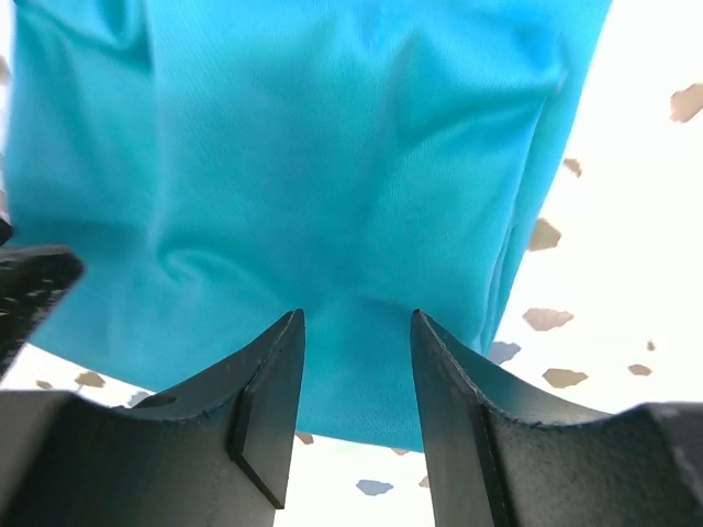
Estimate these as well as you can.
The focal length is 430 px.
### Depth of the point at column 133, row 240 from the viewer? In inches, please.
About 6.9 inches.

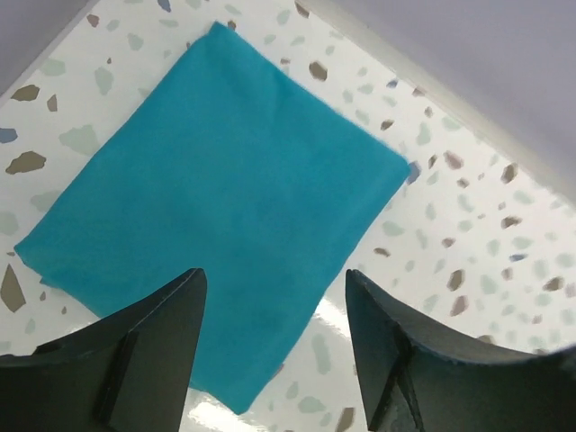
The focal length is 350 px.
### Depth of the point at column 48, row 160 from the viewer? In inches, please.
About 10.1 inches.

